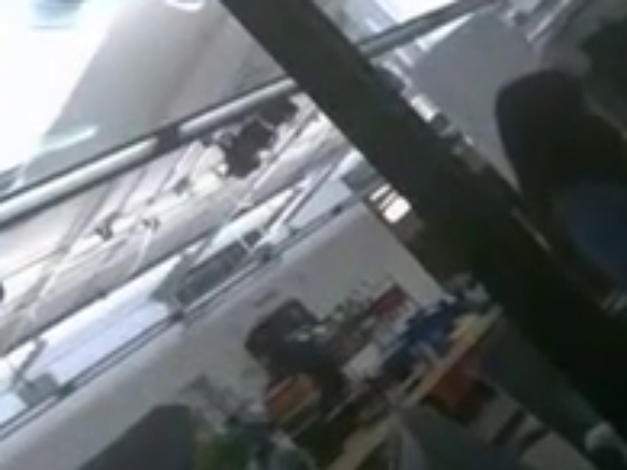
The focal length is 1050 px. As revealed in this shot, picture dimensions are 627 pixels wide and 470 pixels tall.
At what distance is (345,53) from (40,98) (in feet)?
10.416

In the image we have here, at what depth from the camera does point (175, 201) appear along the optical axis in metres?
5.253

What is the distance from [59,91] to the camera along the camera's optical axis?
372.7 cm

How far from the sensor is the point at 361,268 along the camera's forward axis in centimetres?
518.4

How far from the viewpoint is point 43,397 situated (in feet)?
16.021

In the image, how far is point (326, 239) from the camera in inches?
207.50

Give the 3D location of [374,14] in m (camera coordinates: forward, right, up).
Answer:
(4.952, 0.268, 1.017)

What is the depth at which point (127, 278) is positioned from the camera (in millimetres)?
5102

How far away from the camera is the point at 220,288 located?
519.9cm

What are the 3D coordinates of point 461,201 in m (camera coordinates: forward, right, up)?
(0.671, 0.091, 0.020)

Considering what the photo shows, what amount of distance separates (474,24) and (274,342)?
173.7cm

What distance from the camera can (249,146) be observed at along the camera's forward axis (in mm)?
5333

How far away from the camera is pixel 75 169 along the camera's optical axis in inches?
173.15

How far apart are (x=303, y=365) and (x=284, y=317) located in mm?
448

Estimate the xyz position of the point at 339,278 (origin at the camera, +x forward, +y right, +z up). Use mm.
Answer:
(5174, 112, -217)
